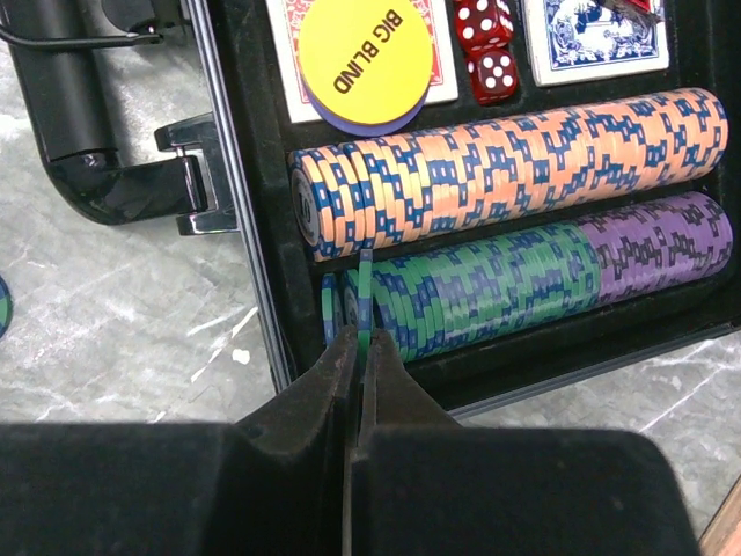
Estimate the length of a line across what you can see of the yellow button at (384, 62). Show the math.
Physical size ≈ 4.6 cm
Opposite edges: (300, 62), (431, 62)
Size in pixels = 431 − 300 = 131 px
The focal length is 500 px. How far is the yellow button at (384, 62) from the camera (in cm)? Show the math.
Depth = focal length × physical size / size in pixels = 500 × 4.6 / 131 = 17.6 cm
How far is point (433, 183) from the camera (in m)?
0.171
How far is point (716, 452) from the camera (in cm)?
28.9
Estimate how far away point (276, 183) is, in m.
0.163
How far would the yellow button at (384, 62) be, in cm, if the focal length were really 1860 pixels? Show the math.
Depth = focal length × physical size / size in pixels = 1860 × 4.6 / 131 = 65.3 cm
